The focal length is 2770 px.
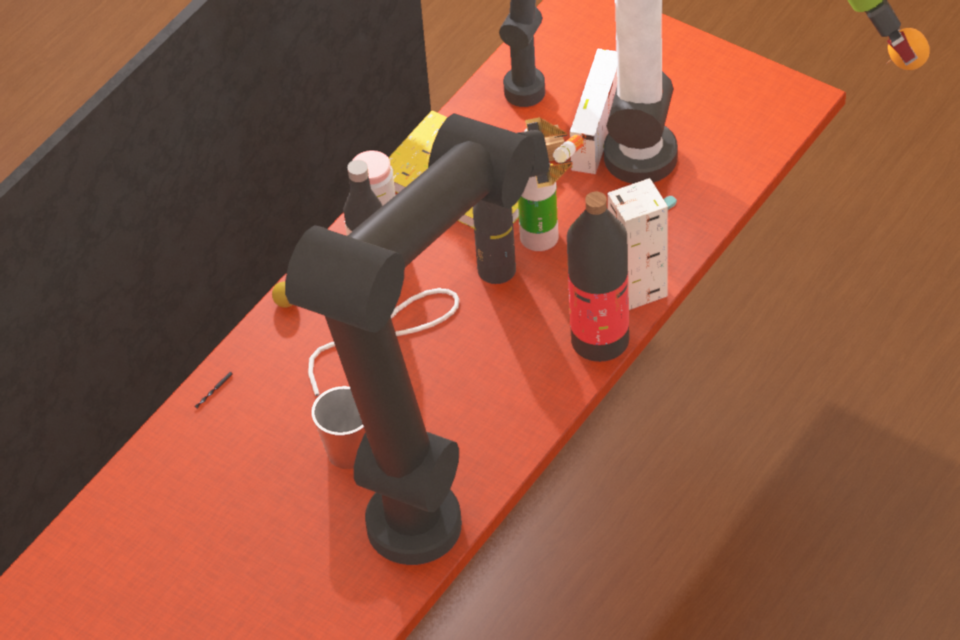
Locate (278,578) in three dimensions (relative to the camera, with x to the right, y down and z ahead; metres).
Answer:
(-0.285, 0.366, 3.913)

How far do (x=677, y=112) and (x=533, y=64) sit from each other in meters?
0.245

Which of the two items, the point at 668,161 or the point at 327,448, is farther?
the point at 668,161

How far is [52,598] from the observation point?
391.1cm

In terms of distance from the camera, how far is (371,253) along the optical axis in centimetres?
337.8

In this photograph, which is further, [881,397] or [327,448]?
[881,397]

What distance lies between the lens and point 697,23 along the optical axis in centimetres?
555.7

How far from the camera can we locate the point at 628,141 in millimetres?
4303

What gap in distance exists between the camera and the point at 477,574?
185.84 inches

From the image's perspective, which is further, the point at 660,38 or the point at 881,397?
the point at 881,397

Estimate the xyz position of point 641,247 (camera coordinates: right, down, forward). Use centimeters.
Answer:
(23.9, -10.7, 410.2)

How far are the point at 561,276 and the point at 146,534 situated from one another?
762 mm

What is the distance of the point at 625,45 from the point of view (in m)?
4.170

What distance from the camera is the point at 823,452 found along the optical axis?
15.908 ft

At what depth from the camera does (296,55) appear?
4.712m

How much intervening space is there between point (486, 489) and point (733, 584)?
0.828 metres

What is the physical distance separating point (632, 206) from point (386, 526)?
59.8 cm

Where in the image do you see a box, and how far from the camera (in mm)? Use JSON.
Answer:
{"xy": [595, 112], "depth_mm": 4347}
